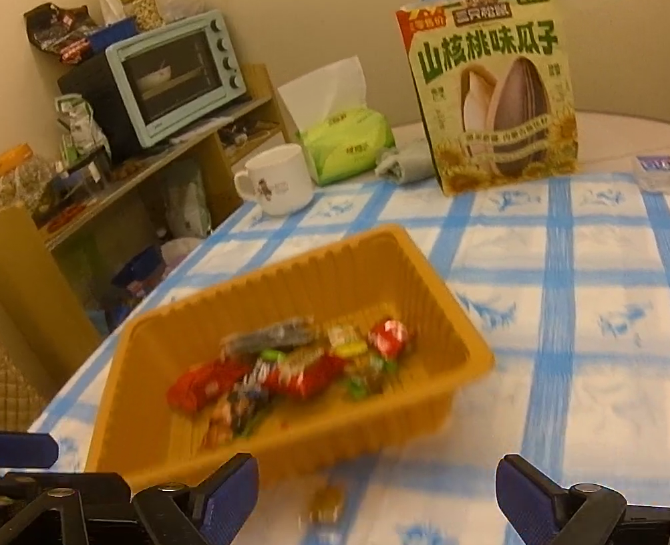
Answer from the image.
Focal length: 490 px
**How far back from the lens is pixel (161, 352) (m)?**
Pixel (161, 352) sits 0.444 m from the camera.

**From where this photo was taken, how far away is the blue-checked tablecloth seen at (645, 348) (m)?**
The range from the camera to the blue-checked tablecloth seen at (645, 348) is 0.320 m.

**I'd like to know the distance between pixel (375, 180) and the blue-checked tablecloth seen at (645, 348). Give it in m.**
The distance of pixel (375, 180) from the blue-checked tablecloth seen at (645, 348) is about 0.488 m.

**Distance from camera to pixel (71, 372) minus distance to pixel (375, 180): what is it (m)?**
The front-to-back separation from pixel (375, 180) back to pixel (71, 372) is 0.388 m.

